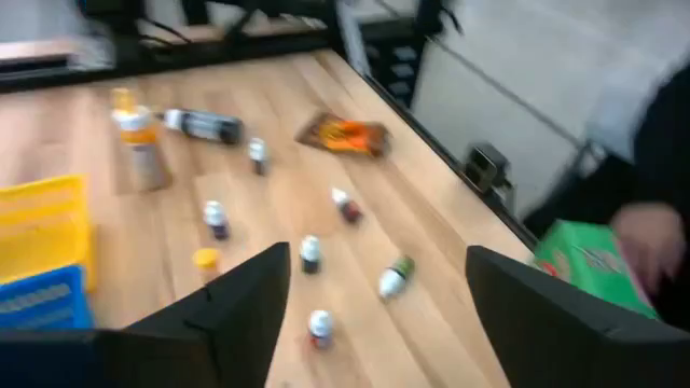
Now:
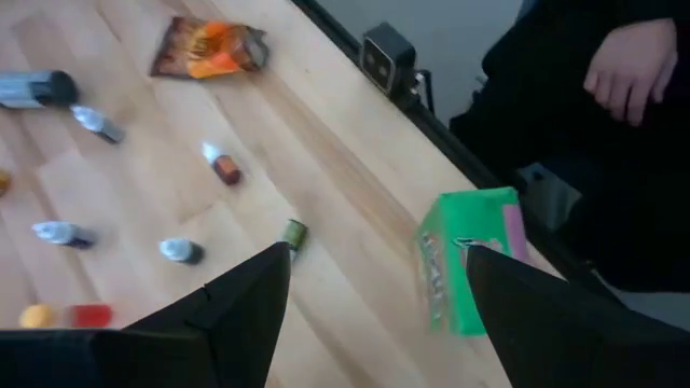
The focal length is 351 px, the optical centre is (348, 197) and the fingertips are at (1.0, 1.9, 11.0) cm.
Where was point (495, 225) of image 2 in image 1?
[608, 243]
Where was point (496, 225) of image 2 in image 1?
[609, 243]
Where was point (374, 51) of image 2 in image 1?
[478, 158]
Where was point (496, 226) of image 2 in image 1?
[609, 244]
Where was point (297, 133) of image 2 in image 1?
[406, 202]
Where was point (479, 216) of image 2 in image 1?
[594, 235]
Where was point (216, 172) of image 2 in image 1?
[341, 211]
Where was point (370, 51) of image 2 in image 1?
[473, 158]
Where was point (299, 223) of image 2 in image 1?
[409, 259]
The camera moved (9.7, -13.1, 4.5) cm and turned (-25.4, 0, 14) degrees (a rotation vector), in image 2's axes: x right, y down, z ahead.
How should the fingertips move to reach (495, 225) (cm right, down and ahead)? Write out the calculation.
In image 1: (608, 243)
Lens distortion: small
With the camera's turn undone = (608, 243) rotated by (25.4, 0, -14) degrees = (614, 13)
Disparity in y = 13 − 225 = -212 px
Pixels from centre = 13 − 197 = -184 px
Depth = (focal length × move down − pixels from centre × move ahead) ÷ disparity = (351 × (-13.1) − (-184) × 4.5) ÷ (-212) = (-4598.1 − (-828)) ÷ (-212) = -3770.1 ÷ (-212) = 17.8 cm
Right of the camera = (x − centre x) × depth ÷ focal length = (495 − 348) × 17.8 ÷ 351 = 7.5 cm
Down from the camera = (y − centre y) × depth ÷ focal length = (225 − 197) × 17.8 ÷ 351 = 1.4 cm
Offset = (right, down, depth) − fingertips = (7.5, 1.4, 17.8) − (1.0, 1.9, 11.0) = (6.5, -0.5, 6.8) cm
Is that point where the fingertips would close? no
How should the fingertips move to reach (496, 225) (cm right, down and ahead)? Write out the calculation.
In image 1: (609, 243)
Lens distortion: small
With the camera's turn undone = (609, 243) rotated by (25.4, 0, -14) degrees = (615, 12)
Disparity in y = 12 − 225 = -213 px
Pixels from centre = 12 − 197 = -185 px
Depth = (focal length × move down − pixels from centre × move ahead) ÷ disparity = (351 × (-13.1) − (-185) × 4.5) ÷ (-213) = (-4598.1 − (-832.5)) ÷ (-213) = -3765.6 ÷ (-213) = 17.7 cm
Right of the camera = (x − centre x) × depth ÷ focal length = (496 − 348) × 17.7 ÷ 351 = 7.5 cm
Down from the camera = (y − centre y) × depth ÷ focal length = (225 − 197) × 17.7 ÷ 351 = 1.4 cm
Offset = (right, down, depth) − fingertips = (7.5, 1.4, 17.7) − (1.0, 1.9, 11.0) = (6.5, -0.5, 6.7) cm
Is that point where the fingertips would close? no
